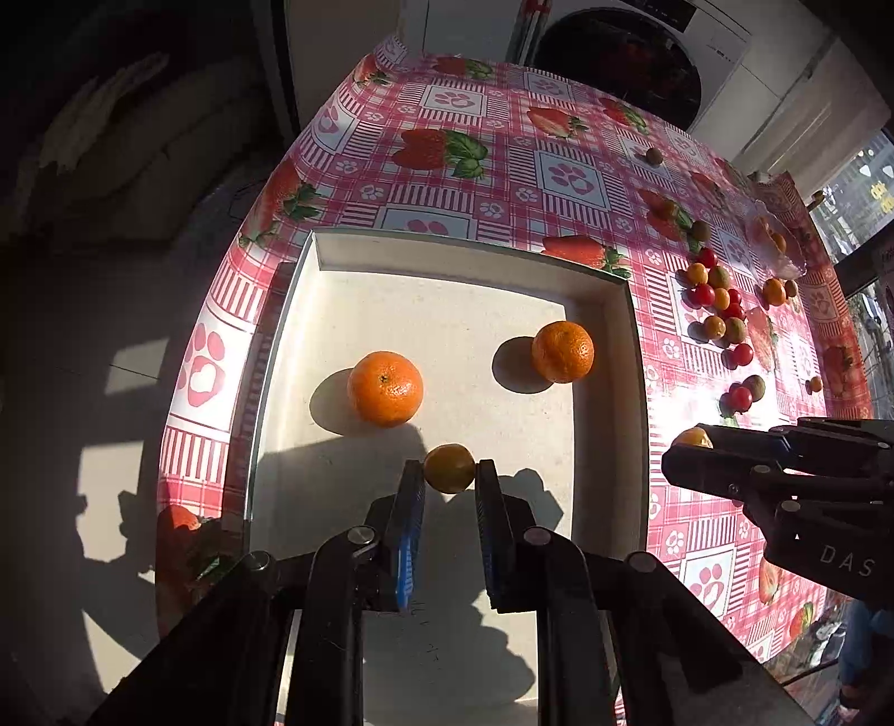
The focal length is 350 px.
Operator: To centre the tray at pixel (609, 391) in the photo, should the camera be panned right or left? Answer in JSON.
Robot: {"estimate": "right"}
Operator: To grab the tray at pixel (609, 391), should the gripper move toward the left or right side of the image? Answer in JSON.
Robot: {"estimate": "right"}
